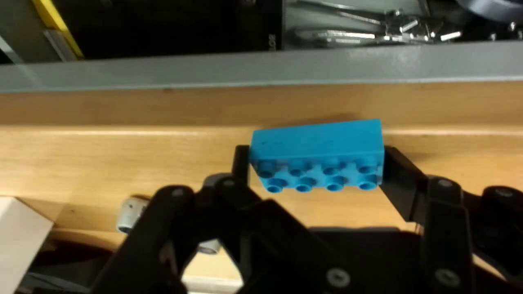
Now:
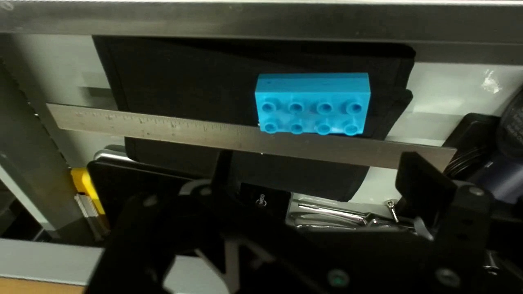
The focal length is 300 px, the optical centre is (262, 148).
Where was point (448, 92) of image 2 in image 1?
out of view
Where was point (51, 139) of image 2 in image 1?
out of view
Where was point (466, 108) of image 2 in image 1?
out of view
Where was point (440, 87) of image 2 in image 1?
out of view
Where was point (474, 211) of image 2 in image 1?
on the gripper
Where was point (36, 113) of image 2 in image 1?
out of view
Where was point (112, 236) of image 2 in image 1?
on the gripper
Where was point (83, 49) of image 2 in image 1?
out of view
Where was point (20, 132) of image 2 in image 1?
out of view
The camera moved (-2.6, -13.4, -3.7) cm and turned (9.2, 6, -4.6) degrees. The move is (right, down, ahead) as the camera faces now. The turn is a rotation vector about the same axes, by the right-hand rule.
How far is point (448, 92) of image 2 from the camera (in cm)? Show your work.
Same point in image 1: out of view, so can't triangulate
Depth by eye ≈ 22.1 cm
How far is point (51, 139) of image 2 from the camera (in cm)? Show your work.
Same point in image 1: out of view, so can't triangulate
Depth by eye ≈ 30.5 cm
